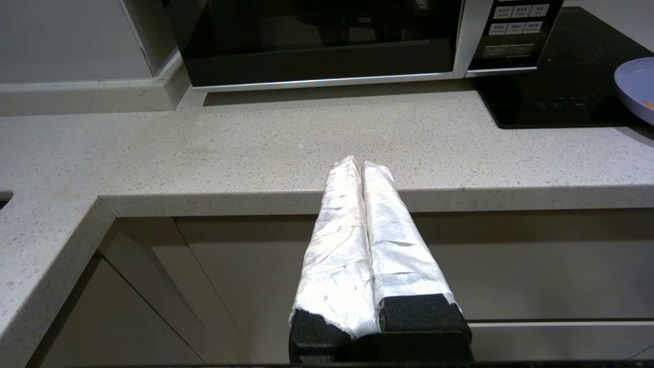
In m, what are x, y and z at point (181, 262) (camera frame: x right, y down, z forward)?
(-0.220, 0.113, 0.495)

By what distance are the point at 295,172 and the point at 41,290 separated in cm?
26.1

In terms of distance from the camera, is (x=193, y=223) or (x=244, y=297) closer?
(x=193, y=223)

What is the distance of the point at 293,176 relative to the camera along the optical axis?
0.37 m

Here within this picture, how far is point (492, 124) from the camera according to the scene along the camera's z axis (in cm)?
41.2

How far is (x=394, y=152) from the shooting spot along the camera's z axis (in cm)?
38.4

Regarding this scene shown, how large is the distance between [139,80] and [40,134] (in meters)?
0.16

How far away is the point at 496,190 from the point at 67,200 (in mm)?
467

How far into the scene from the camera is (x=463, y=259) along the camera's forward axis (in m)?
0.47

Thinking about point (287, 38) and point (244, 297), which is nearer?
point (287, 38)

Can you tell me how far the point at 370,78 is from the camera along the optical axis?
46.3cm

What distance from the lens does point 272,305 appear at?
592mm

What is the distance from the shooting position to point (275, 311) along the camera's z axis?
606mm

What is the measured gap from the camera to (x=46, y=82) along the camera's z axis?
48.4 centimetres

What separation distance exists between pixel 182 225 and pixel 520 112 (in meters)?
0.45

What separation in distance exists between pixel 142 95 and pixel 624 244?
67.0 centimetres

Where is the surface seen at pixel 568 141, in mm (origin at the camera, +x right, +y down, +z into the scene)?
(278, -52, 385)

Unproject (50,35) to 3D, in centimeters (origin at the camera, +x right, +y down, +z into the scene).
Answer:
(-36.4, -19.7, 43.4)

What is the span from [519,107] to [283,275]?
1.323ft

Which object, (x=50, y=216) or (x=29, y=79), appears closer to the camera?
(x=50, y=216)

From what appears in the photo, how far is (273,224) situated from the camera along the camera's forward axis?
0.41 meters
